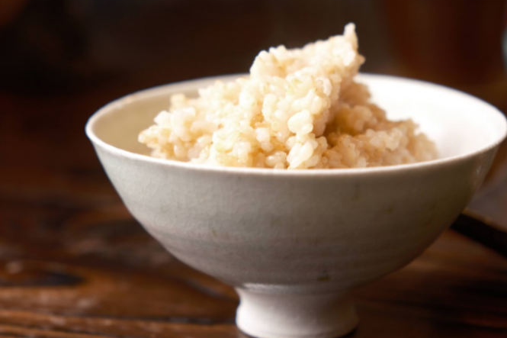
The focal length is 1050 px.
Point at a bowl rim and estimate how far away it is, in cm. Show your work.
Position in the image: (286, 173)
Opposite edges: (85, 130), (502, 140)
Apparent size = √((502 - 85)² + (140 - 130)²) = 417 px
Physical size ≈ 11.8 cm
Distance = focal length · physical size / apparent size = 1050 · 11.8 / 417 = 29.7 cm
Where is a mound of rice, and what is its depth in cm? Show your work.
Position in the image: (287, 116)
Opposite edges: (141, 132), (411, 120)
Apparent size = √((411 - 141)² + (132 - 120)²) = 270 px
Physical size ≈ 8.1 cm
Distance = focal length · physical size / apparent size = 1050 · 8.1 / 270 = 31.5 cm
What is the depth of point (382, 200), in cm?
29.1
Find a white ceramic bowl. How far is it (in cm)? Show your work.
Position in the image: (303, 208)
Opposite edges: (138, 220), (473, 193)
Apparent size = √((473 - 138)² + (220 - 193)²) = 336 px
Physical size ≈ 9.7 cm
Distance = focal length · physical size / apparent size = 1050 · 9.7 / 336 = 30.3 cm
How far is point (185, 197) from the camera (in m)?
0.295
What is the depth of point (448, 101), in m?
0.370
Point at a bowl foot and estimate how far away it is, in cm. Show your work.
Position in the image: (296, 316)
Opposite edges: (238, 314), (357, 319)
Apparent size = √((357 - 238)² + (319 - 314)²) = 119 px
Physical size ≈ 3.7 cm
Distance = focal length · physical size / apparent size = 1050 · 3.7 / 119 = 32.6 cm
